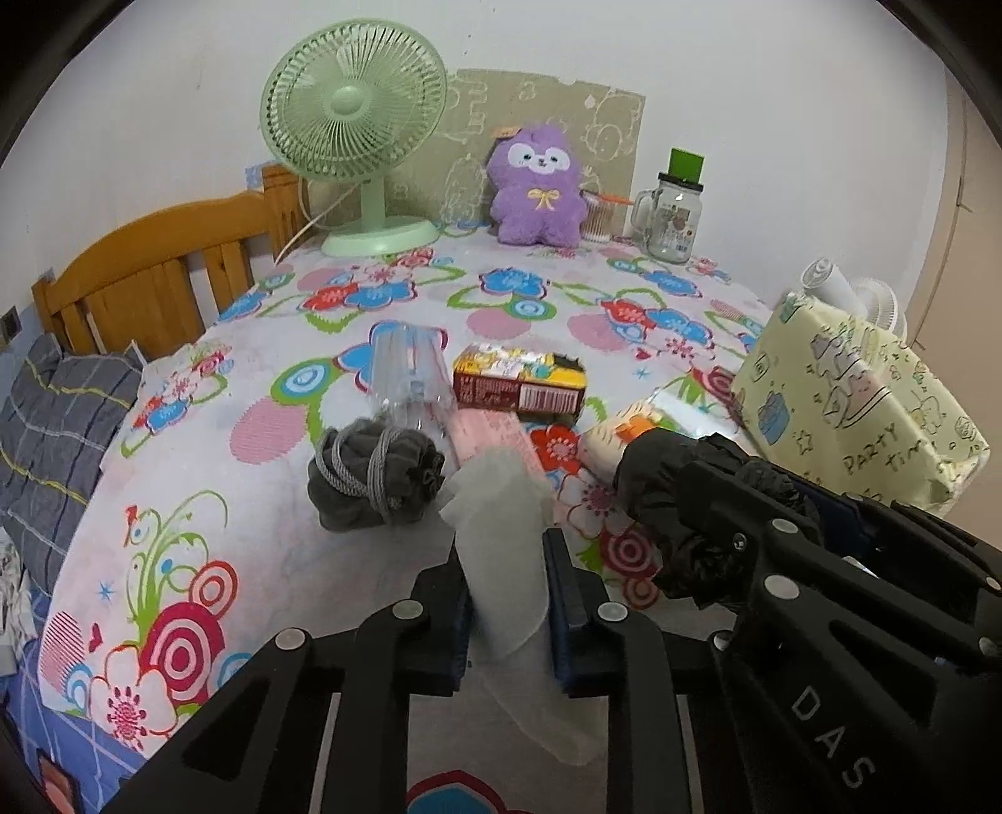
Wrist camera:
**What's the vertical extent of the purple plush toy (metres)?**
Approximately 0.159 metres

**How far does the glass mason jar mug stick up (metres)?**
Approximately 0.131 metres

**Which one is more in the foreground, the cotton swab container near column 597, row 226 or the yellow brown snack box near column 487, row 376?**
The yellow brown snack box

